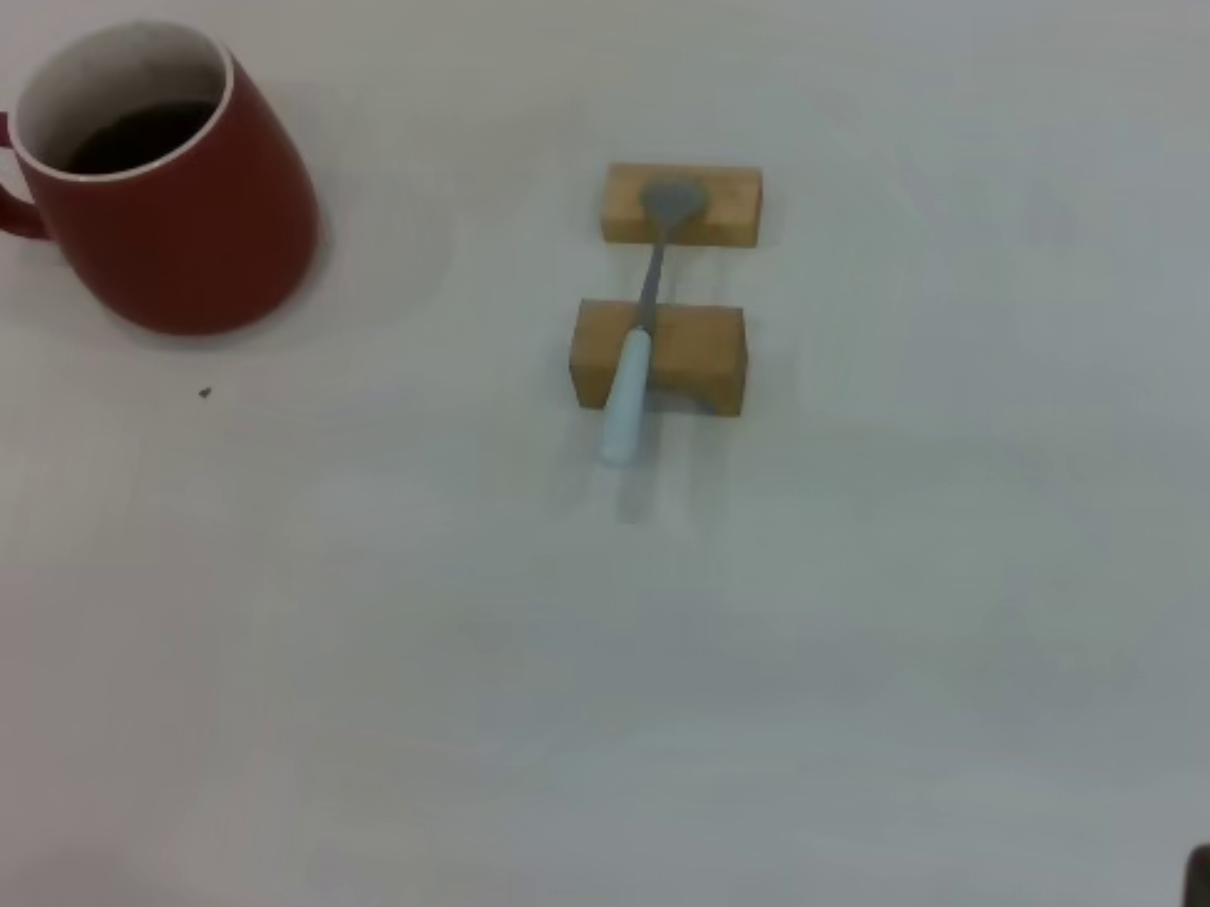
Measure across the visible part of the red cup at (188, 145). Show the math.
Real size ≈ 9.6 cm
Edge pixels: (87, 286), (243, 70)
Apparent size = √((243 − 87)² + (286 − 70)²) = 266 px
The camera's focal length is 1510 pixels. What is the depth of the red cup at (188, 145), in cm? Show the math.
Distance = focal length × real size ÷ apparent size = 1510 × 9.6 ÷ 266 = 54.5 cm
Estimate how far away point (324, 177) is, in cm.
61.0
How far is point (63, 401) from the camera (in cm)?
55.8
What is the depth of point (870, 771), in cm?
48.5
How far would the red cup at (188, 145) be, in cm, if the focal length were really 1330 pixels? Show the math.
Distance = focal length × real size ÷ apparent size = 1330 × 9.6 ÷ 266 = 48.0 cm
